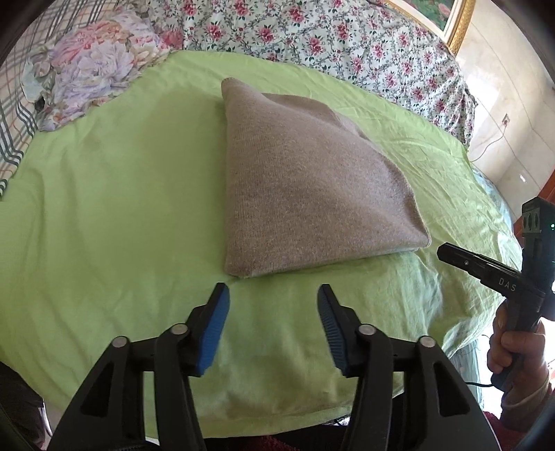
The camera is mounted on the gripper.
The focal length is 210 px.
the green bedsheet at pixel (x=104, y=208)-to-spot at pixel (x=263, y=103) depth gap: 5.4 centimetres
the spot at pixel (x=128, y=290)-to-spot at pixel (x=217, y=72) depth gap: 26.1 centimetres
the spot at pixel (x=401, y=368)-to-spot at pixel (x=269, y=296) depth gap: 8.6 centimetres
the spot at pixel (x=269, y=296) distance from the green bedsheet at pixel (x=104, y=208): 17.2 centimetres
